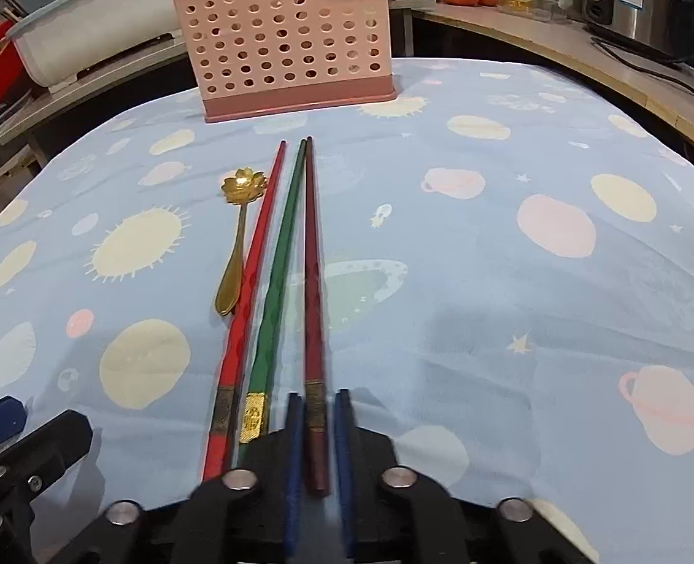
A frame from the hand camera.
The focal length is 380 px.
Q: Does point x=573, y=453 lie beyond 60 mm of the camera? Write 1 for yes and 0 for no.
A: 1
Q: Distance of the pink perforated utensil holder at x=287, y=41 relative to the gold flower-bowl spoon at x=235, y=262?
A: About 218 mm.
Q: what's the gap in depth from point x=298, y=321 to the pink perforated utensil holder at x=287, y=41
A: About 123 mm.
